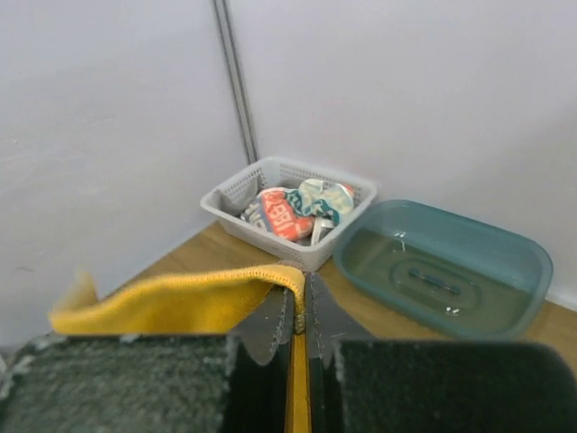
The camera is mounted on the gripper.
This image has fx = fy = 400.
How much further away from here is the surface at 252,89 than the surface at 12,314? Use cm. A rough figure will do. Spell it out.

Twenty centimetres.

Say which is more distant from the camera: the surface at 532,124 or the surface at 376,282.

The surface at 376,282.

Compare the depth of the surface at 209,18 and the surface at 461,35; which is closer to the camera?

The surface at 461,35.

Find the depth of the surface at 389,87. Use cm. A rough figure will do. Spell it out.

Seventy-three centimetres.

